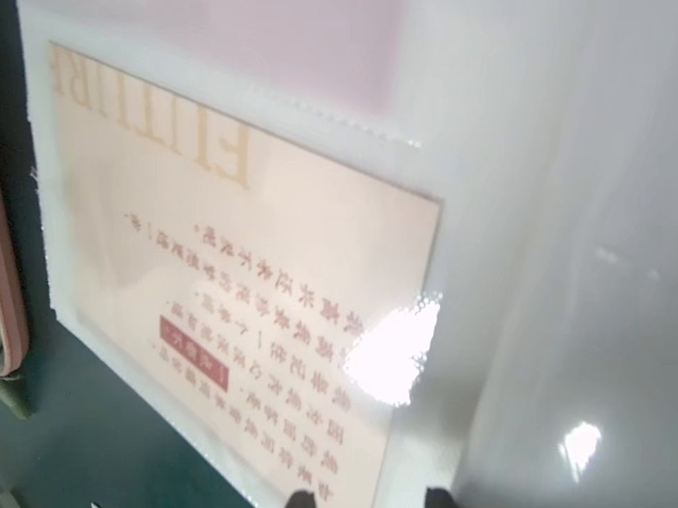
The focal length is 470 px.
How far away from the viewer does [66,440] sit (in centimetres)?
29.3

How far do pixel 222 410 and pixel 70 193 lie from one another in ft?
0.312

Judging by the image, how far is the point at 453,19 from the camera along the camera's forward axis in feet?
0.252

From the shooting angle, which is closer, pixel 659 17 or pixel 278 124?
pixel 659 17

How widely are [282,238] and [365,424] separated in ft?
0.156

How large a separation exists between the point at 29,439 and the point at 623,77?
40.5 cm

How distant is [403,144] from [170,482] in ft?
0.625

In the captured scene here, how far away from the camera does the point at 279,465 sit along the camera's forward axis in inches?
5.69

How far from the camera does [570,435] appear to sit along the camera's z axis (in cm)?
8.5

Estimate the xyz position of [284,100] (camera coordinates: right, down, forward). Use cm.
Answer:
(-1.1, -3.0, 10.1)

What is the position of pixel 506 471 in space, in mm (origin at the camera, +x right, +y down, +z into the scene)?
(34, 41, 95)

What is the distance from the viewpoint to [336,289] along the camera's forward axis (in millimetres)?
110

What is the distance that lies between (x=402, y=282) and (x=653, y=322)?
0.044 metres

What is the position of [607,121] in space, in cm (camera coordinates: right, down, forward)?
(4.0, -1.8, 6.9)

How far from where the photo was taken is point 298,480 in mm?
141

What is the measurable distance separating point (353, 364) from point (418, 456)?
0.082 ft

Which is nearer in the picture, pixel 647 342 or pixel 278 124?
pixel 647 342

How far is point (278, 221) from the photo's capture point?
0.114 m

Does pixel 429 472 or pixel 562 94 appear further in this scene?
pixel 429 472

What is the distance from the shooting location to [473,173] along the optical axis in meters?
0.082

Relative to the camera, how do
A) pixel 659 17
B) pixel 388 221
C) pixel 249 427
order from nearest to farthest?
pixel 659 17
pixel 388 221
pixel 249 427

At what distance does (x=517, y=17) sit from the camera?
0.236 ft

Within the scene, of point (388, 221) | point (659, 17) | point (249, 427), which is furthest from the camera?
point (249, 427)
